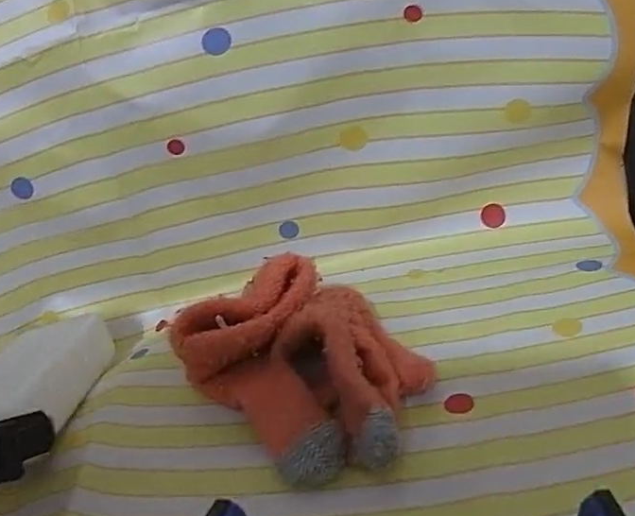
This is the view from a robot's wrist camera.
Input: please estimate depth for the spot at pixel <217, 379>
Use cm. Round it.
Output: 26 cm
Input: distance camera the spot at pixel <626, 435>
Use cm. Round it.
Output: 19 cm
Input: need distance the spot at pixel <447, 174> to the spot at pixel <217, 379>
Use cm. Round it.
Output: 17 cm
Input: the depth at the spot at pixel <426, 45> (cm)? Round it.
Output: 29 cm
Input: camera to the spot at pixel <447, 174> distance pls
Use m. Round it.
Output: 0.33 m
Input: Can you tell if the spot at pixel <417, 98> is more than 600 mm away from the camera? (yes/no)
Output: no
